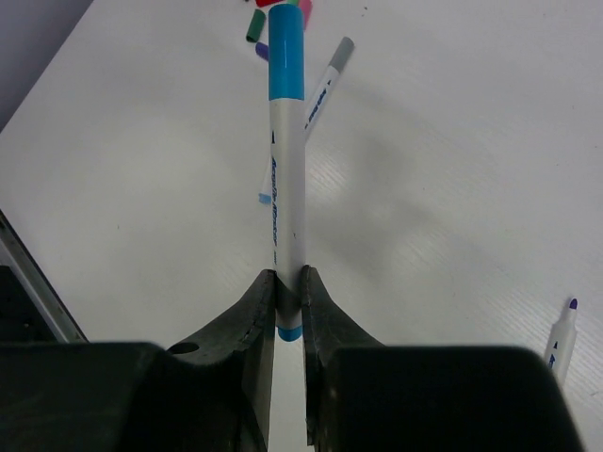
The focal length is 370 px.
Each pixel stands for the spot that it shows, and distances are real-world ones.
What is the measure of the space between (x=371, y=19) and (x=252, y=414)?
13.70 inches

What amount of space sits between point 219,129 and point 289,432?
0.28 m

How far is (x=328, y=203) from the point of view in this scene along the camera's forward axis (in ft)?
1.04

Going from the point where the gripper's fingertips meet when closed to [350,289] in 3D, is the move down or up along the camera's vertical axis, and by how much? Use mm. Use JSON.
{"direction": "down", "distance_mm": 30}

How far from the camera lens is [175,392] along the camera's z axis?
0.04 metres

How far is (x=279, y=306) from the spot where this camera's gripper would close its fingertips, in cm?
1.3

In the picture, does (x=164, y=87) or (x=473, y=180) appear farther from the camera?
(x=164, y=87)

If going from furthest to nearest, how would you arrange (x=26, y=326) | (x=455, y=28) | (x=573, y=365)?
(x=26, y=326), (x=455, y=28), (x=573, y=365)

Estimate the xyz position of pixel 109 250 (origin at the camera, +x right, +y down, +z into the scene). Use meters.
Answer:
(-0.204, 0.023, 0.391)

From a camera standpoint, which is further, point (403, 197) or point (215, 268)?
point (215, 268)

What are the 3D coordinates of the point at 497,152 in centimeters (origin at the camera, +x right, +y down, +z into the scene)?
(14.6, -5.8, 27.8)

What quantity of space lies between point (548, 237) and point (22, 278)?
1.737 feet

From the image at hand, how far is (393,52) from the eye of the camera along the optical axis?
319 millimetres

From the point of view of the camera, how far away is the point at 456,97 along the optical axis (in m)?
0.29

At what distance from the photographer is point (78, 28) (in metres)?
0.47

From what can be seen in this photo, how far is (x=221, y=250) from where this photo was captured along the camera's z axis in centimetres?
34.6

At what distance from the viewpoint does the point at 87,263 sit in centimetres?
39.8

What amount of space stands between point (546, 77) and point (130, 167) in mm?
392

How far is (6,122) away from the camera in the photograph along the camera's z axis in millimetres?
517

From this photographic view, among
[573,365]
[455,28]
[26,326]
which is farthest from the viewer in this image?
[26,326]

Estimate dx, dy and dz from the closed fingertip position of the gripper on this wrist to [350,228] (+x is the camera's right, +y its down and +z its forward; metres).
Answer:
(0.044, -0.020, 0.159)

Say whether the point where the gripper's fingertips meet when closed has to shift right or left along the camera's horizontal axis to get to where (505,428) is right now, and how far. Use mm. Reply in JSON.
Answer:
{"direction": "right", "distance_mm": 21}

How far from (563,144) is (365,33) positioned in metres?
0.19

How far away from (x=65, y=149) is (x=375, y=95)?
0.37 m

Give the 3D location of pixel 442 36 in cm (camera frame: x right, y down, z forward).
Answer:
(11.6, -16.0, 30.6)

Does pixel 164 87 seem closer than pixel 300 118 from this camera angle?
No

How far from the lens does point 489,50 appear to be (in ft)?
0.95
